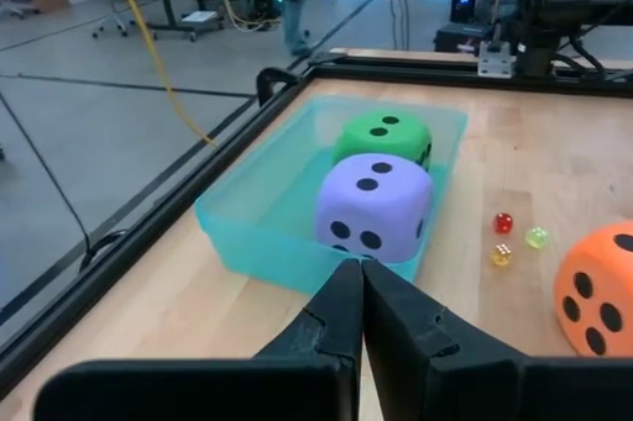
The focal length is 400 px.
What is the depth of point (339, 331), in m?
0.066
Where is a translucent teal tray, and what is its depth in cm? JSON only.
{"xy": [254, 209], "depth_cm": 39.6}
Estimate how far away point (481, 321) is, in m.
0.298
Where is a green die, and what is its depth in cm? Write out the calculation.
Pixel: (383, 131)
Edges: (340, 135), (430, 141)
Size in pixels = sqrt((430 - 340)^2 + (141 - 135)^2) = 90 px
Physical size ≈ 8.6 cm
Distance from the camera = focal length * physical size / size in pixels = 400 * 8.6 / 90 = 38.2 cm
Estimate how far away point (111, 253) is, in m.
0.360
